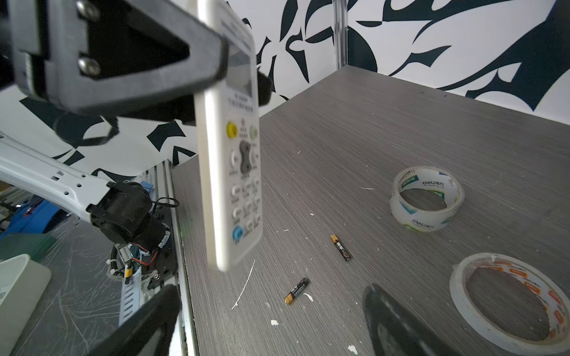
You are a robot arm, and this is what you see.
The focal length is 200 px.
If the camera may only move in a straight line, which of the remote control or the white tape roll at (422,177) is the longer trip to bump?

the white tape roll

To get farther from the white tape roll, which way should the gripper slide sideways in the camera's view, right or left?

left

Put a dot at the midpoint of the remote control and the white tape roll: is the white tape roll to the dot's right or left?

right

Considering only the remote control and the white tape roll, is the white tape roll in the foreground or the background?

the background

